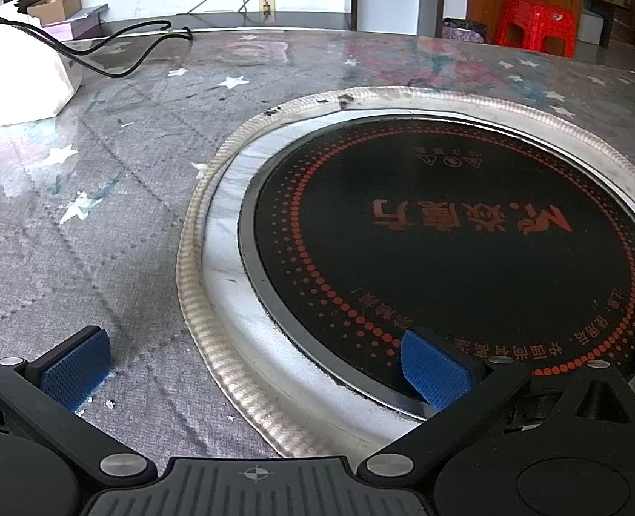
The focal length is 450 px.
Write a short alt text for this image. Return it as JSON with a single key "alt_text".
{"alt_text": "A gripper with blue pads in front of a round black glass panel with red markings, set in a silver rim on a grey star-patterned surface."}
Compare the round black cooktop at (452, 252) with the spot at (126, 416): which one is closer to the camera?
the spot at (126, 416)
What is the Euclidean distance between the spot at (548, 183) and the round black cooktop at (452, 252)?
10.7 cm
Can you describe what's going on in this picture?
A two-fingered gripper is held over a grey covering printed with white stars, next to a round black panel with red writing and a metal rim. Behind it are a black cable, a white bag-like item and some boxes on the left, with a red stool at the upper right. Nothing is being held by the gripper.
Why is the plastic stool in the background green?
It isn't green; it's red.
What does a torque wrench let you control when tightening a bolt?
How much turning force is applied.
